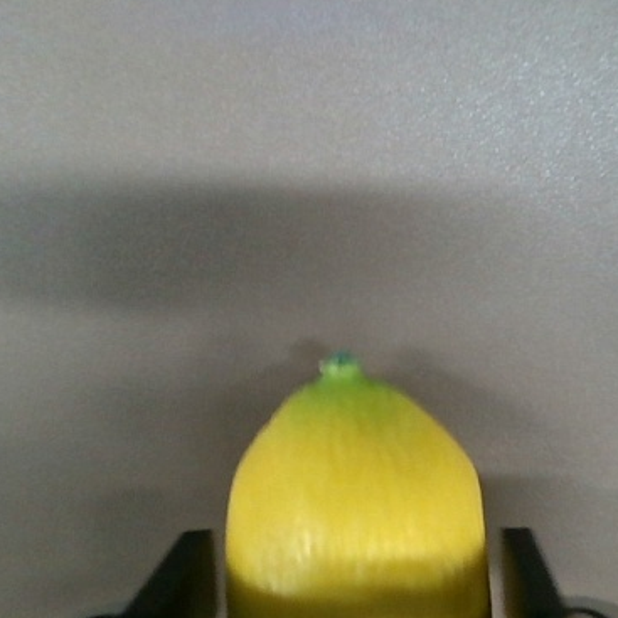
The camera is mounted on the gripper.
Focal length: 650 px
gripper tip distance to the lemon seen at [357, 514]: 1.8 in
